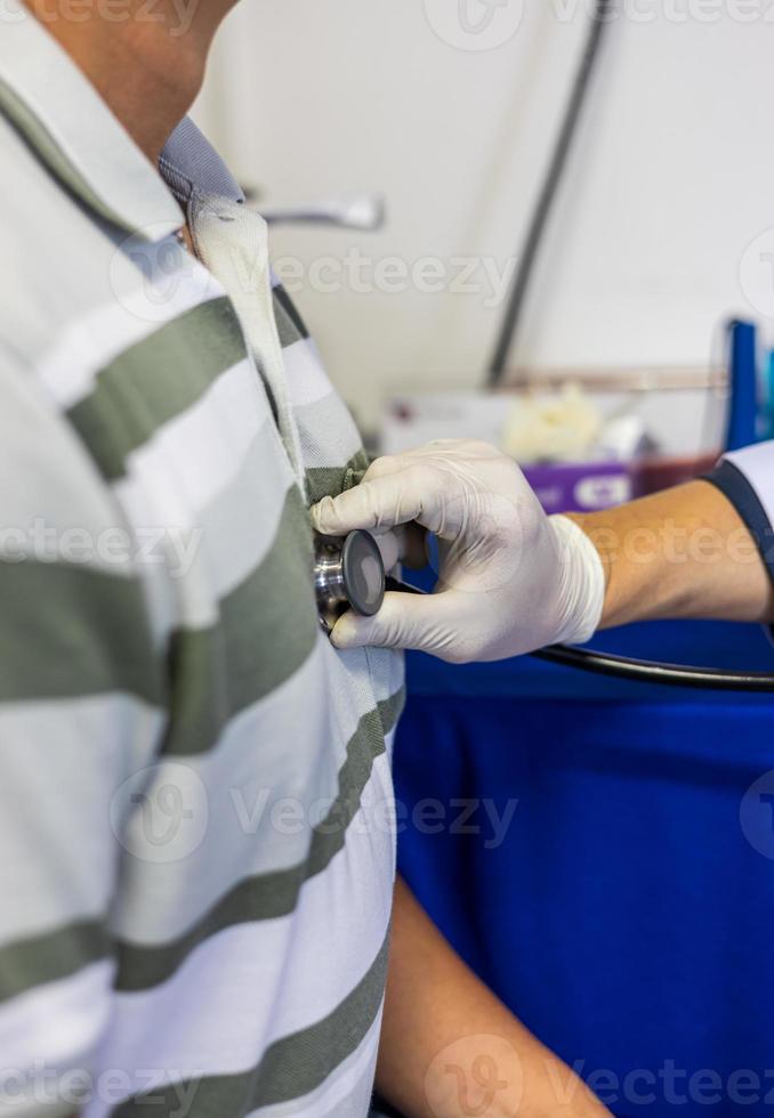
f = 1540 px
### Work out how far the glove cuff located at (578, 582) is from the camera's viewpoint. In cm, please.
approximately 90.1 cm

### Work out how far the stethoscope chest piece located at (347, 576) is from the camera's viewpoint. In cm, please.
approximately 73.7 cm

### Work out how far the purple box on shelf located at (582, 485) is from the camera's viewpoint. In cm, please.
approximately 147.7 cm

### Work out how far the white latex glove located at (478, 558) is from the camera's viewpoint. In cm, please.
approximately 84.0 cm

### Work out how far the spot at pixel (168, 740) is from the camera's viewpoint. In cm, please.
approximately 64.2 cm

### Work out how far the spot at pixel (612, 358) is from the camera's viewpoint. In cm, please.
approximately 191.3 cm

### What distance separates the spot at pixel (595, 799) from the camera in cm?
approximately 89.9 cm

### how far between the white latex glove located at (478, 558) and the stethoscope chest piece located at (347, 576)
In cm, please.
approximately 12.4 cm

